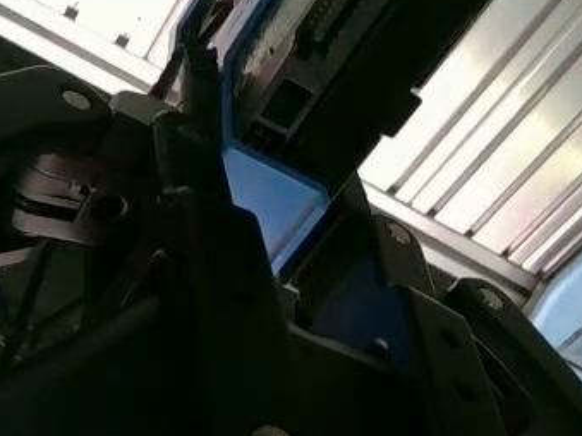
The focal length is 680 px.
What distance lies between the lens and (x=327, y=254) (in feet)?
0.442

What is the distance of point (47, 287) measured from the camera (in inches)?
59.09

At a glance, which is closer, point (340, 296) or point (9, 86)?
point (9, 86)

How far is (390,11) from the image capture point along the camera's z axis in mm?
104

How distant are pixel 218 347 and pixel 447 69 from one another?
17.95 inches

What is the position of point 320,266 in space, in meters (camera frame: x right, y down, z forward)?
(0.005, 0.009, 0.136)

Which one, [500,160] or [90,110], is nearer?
[90,110]

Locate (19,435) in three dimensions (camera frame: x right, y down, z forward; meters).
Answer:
(-0.025, 0.020, 0.061)

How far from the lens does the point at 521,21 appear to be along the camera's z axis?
18.90 inches

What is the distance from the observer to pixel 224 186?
0.345 ft

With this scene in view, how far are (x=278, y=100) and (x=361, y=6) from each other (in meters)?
0.020

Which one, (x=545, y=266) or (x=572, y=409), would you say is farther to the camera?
(x=545, y=266)

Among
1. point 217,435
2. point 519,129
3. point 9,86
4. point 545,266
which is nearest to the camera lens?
point 217,435

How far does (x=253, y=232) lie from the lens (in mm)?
94

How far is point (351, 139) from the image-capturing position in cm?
11.7

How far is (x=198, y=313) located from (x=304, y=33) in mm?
54

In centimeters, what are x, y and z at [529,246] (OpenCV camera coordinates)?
(19.5, 2.2, 58.9)

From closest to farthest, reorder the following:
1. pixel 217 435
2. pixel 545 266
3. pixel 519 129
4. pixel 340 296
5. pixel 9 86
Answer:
pixel 217 435, pixel 9 86, pixel 340 296, pixel 519 129, pixel 545 266

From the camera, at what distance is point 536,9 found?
47.6cm

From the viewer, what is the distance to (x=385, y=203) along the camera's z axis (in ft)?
1.826

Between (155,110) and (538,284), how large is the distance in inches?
21.82

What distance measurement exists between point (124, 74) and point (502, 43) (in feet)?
0.882
